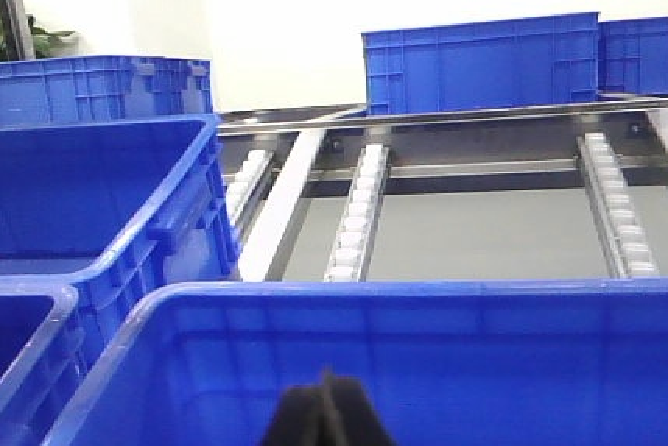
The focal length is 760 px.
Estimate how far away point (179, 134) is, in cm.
78.7
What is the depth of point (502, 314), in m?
0.45
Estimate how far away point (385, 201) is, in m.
1.05
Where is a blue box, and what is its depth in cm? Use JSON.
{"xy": [78, 88], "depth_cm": 156.3}
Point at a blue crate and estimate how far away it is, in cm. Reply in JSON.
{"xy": [514, 61], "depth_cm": 134.9}
